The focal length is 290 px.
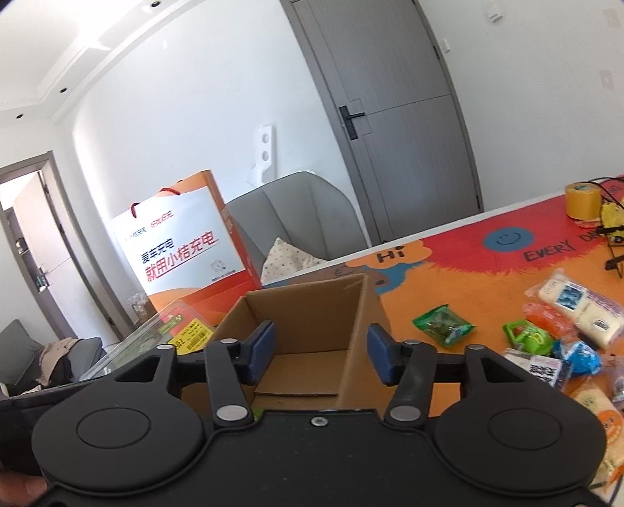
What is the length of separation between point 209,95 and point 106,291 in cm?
199.9

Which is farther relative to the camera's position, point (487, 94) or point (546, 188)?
point (487, 94)

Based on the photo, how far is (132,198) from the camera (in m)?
2.113

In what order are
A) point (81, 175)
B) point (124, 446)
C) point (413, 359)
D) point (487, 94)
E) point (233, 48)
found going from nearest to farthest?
point (124, 446)
point (413, 359)
point (487, 94)
point (233, 48)
point (81, 175)

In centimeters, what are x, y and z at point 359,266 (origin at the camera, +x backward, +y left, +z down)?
(-54.0, -8.8, 2.4)

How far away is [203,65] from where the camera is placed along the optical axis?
5.480 feet

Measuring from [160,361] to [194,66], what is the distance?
224.9 cm

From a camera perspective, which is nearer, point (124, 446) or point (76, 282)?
point (124, 446)

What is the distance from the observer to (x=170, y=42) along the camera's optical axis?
1.595m

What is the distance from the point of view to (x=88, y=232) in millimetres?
2204

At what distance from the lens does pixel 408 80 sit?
1599 millimetres

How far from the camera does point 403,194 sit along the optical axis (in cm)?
191.0

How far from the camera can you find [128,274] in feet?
7.972

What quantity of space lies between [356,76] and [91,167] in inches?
92.02

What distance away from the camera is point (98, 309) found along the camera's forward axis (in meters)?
2.364

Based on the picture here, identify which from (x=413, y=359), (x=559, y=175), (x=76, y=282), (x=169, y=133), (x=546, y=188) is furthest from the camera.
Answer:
(x=76, y=282)

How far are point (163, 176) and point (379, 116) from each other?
5.338 ft

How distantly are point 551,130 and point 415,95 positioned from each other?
104.8 cm

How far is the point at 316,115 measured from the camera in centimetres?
176.5

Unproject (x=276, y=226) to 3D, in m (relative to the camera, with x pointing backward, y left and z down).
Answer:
(-1.012, 0.122, -0.093)

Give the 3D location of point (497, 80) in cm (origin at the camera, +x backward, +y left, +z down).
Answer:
(-101.0, -86.8, -82.6)

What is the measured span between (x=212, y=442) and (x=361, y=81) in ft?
6.522

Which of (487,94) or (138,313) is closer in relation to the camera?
(487,94)
